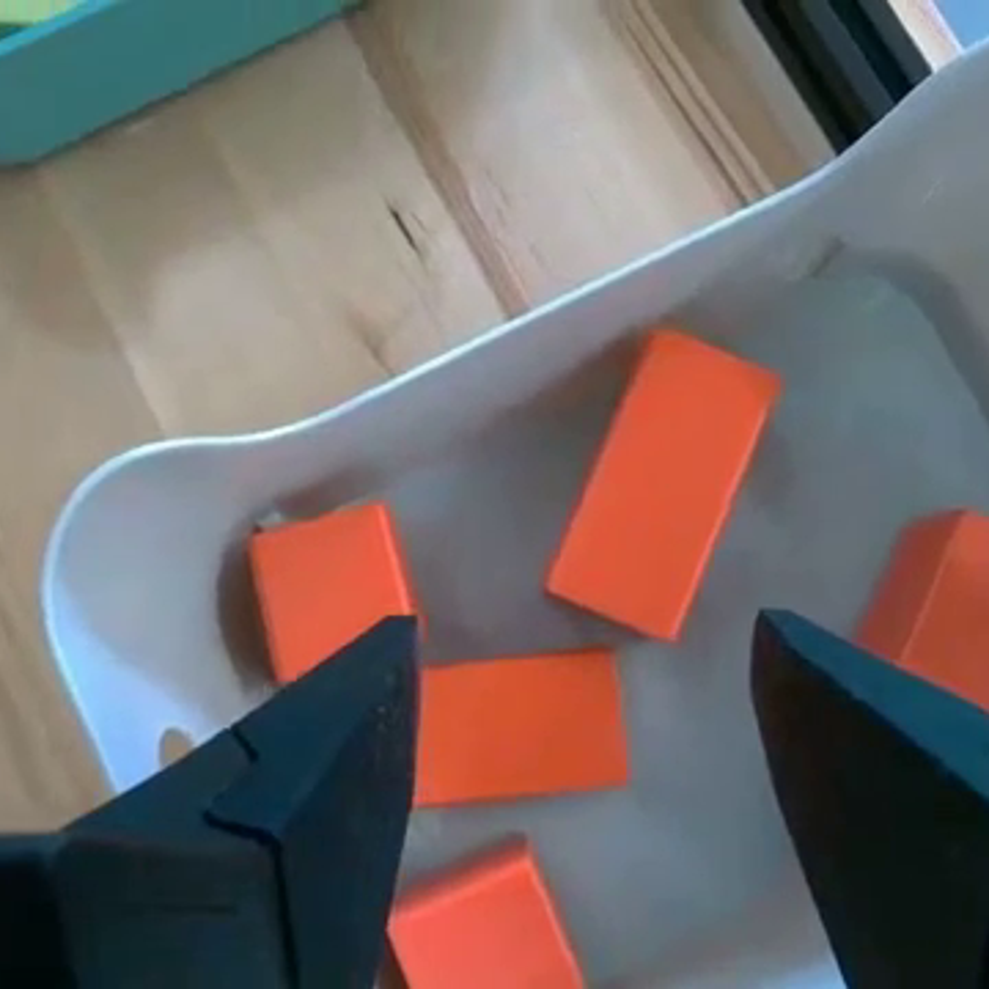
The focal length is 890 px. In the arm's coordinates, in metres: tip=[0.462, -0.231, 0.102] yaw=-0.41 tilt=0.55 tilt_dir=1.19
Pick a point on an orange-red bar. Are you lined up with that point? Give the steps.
Orange-red bar: pixel (679, 440)
Where the gripper would land: (568, 658)
Offset right in the picture ≈ 0.022 m
Offset up in the picture ≈ 0.044 m
Picture right, in the arm's axes = (cos(yaw), sin(yaw)) = (cos(-0.41), sin(-0.41)) = (0.917, -0.399)
Picture up, in the arm's axes = (-sin(yaw), cos(yaw)) = (0.399, 0.917)
Move = offset right · picture right + offset up · picture up = 0.022 · (0.917, -0.399) + 0.044 · (0.399, 0.917) = (0.038, 0.032) m
Goal = tip + move = (0.462, -0.231) + (0.038, 0.032) = (0.500, -0.199) m
Distance to move = √(0.038² + 0.032²) = 0.050 m
Lined up (within 0.02 m)? 0.050 ≥ 0.02, so no
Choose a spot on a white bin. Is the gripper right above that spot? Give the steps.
White bin: pixel (918, 262)
Where the gripper would land: (568, 658)
Offset right in the picture ≈ 0.084 m
Offset up in the picture ≈ 0.092 m
Picture right, in the arm's axes = (cos(yaw), sin(yaw)) = (cos(-0.41), sin(-0.41)) = (0.917, -0.399)
Picture up, in the arm's axes = (-sin(yaw), cos(yaw)) = (0.399, 0.917)
Move = offset right · picture right + offset up · picture up = 0.084 · (0.917, -0.399) + 0.092 · (0.399, 0.917) = (0.114, 0.051) m
Goal = tip + move = (0.462, -0.231) + (0.114, 0.051) = (0.576, -0.180) m
Distance to move = √(0.114² + 0.051²) = 0.125 m
Lined up (within 0.02 m)? 0.125 ≥ 0.02, so no
